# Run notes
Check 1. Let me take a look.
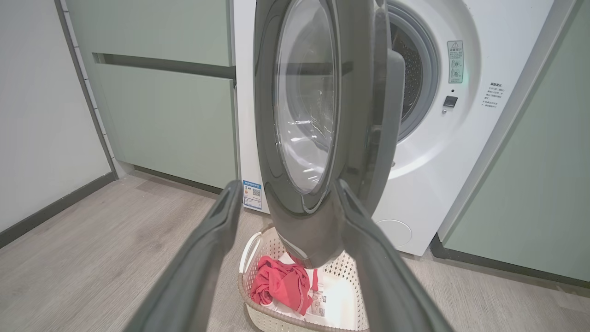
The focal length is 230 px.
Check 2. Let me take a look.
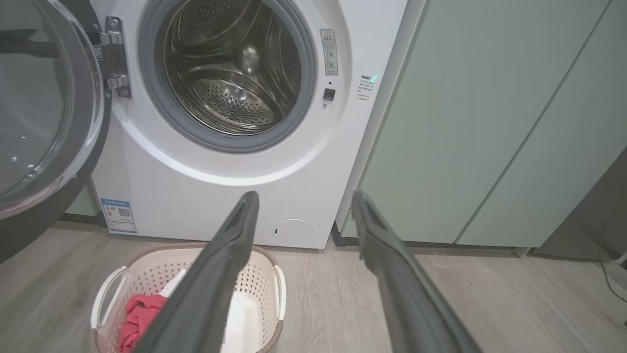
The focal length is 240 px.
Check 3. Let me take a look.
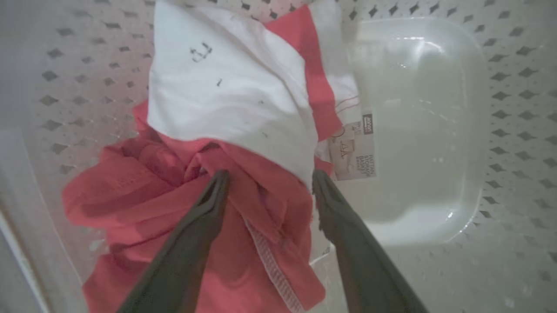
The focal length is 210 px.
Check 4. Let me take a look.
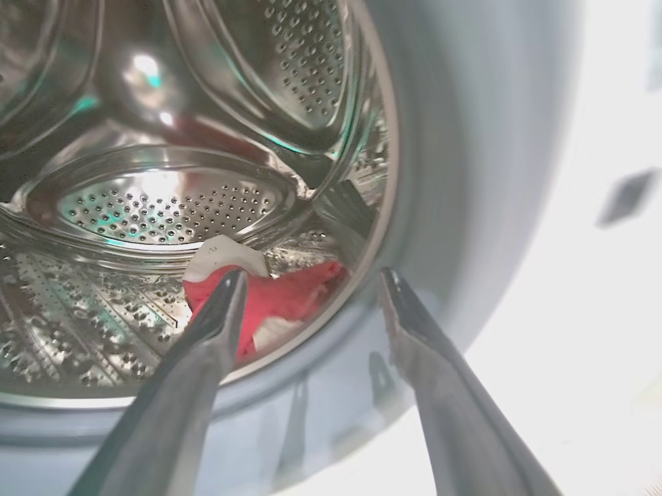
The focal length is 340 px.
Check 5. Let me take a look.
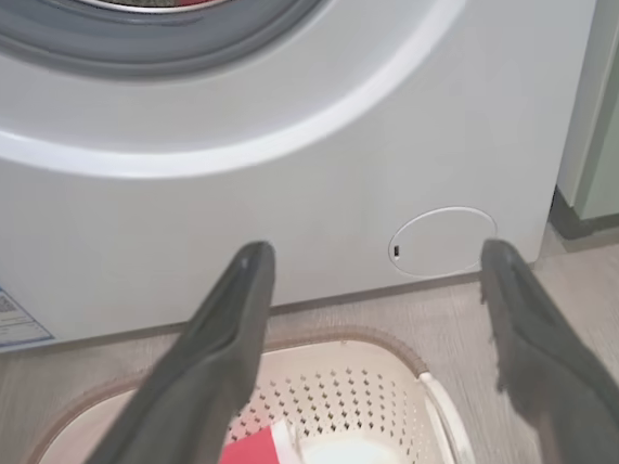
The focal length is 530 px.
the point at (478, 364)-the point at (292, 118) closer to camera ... point at (292, 118)
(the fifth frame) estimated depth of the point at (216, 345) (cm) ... 8.6
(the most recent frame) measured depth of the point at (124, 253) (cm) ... 51.3
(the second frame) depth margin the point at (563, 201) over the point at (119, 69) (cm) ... 34.0
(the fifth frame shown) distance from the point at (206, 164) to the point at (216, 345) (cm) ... 36.9
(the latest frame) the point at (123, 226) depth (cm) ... 48.5
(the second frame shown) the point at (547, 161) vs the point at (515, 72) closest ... point at (515, 72)
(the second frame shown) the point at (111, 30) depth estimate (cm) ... 40.3
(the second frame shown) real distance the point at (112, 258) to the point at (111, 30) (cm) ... 54.3
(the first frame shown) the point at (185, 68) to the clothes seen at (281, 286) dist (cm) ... 61.4
